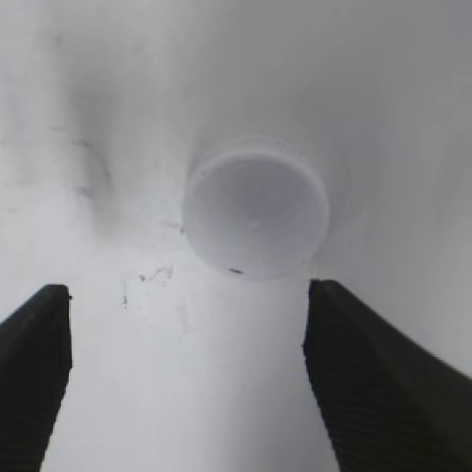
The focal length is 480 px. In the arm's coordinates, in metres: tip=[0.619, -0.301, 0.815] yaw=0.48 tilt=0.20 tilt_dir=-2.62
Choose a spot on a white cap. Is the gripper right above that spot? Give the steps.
White cap: at (256, 211)
Where the gripper would land: (205, 266)
Gap right in the picture ~ 0.014 m
Gap up in the picture ~ 0.022 m
Picture right, in the arm's axes = (cos(yaw), sin(yaw)) = (cos(0.48), sin(0.48)) = (0.887, 0.462)
Picture up, in the arm's axes = (-sin(yaw), cos(yaw)) = (-0.462, 0.887)
Move = gap right * picture right + gap up * picture up = 0.014 * (0.887, 0.462) + 0.022 * (-0.462, 0.887) = (0.002, 0.026) m
Target = tip + move = (0.619, -0.301) + (0.002, 0.026) = (0.621, -0.275) m
Distance to move = sqrt(0.002**2 + 0.026**2) = 0.026 m
Lined up (within 0.02 m)? 0.026 >= 0.02, so no
